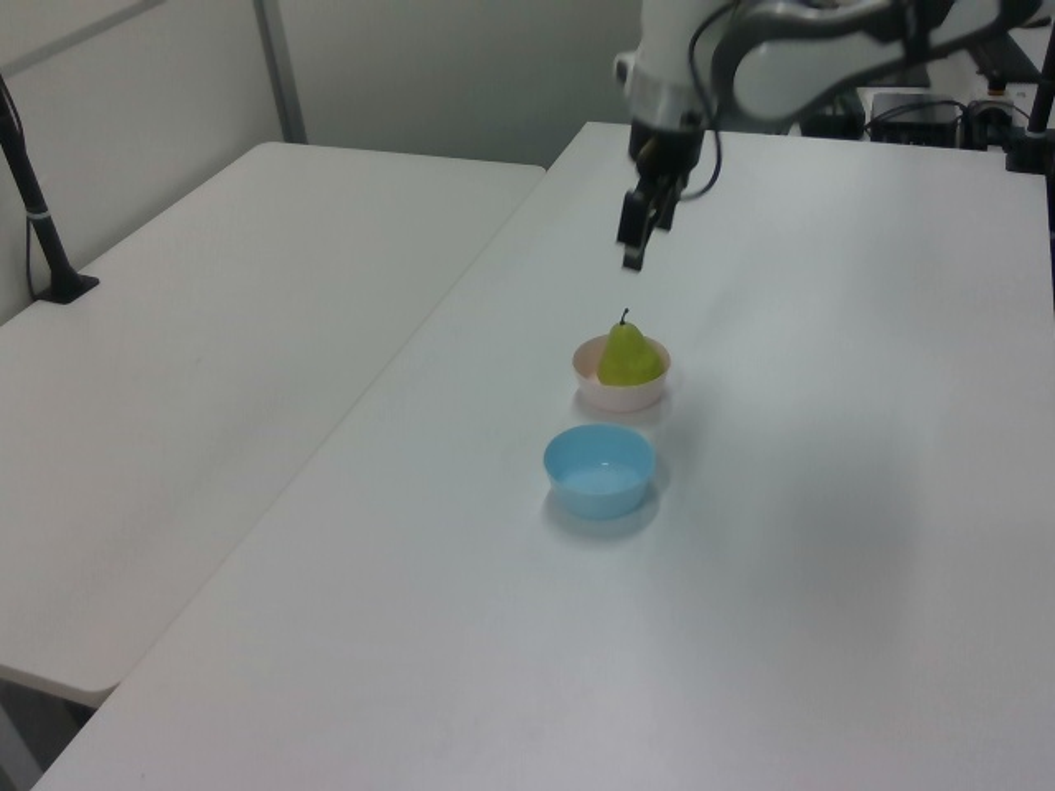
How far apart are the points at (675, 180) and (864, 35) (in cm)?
28.9
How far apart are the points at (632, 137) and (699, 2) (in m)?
0.163
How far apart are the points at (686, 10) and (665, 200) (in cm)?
20.4
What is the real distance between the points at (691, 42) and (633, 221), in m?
0.185
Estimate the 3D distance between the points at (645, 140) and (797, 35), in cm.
21.5
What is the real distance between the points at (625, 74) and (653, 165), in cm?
9.7
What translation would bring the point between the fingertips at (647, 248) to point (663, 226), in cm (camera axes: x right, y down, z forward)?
2.2, -2.8, 2.5
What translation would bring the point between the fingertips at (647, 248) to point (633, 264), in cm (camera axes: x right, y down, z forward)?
-2.0, 2.5, -4.9
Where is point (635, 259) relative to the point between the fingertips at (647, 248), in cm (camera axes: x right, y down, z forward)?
-1.9, 2.0, -5.4
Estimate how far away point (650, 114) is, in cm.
96.7
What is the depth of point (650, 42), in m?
0.932
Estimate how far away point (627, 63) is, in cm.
100.4
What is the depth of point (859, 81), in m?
0.823
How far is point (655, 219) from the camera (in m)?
1.042
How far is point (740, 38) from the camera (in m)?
0.826
